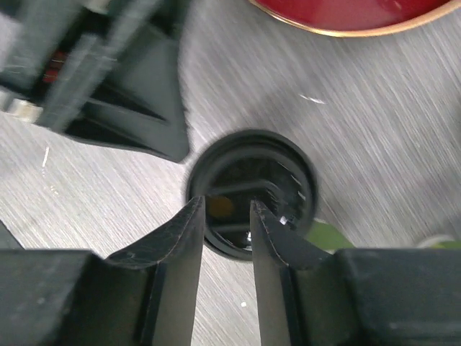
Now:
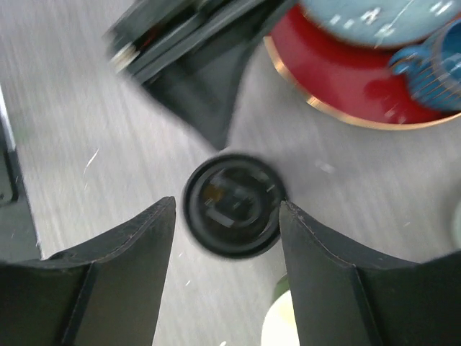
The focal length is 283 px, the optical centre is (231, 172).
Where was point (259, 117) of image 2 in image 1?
[221, 56]
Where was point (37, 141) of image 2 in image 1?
out of view
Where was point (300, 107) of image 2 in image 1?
[268, 31]
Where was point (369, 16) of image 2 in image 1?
out of view
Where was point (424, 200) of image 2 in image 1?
[436, 112]
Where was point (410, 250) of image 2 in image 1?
[423, 172]
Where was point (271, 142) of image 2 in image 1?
[242, 85]
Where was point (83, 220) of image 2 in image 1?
[64, 223]
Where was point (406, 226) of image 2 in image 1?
[417, 147]
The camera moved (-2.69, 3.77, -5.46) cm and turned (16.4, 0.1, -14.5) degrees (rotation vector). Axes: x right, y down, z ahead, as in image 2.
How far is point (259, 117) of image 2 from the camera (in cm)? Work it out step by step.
Match in image 1: (221, 56)
Lens distortion: small
Without the rotation = (221, 56) rotated by (-16.4, -0.1, 14.5) degrees = (239, 143)
Disparity in y = 143 − 117 = 26 px
Pixels from centre = 143 − 172 = -29 px
Depth = (focal length × move down − pixels from centre × move ahead) / disparity = (283 × 3.77 − (-29) × (-5.46)) / 26 = (1066.91 − 158.34) / 26 = 908.57 / 26 = 34.9 cm
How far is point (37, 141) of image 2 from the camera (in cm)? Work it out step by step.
Match in image 1: out of view, so can't triangulate
Depth by eye ≈ 37.7 cm
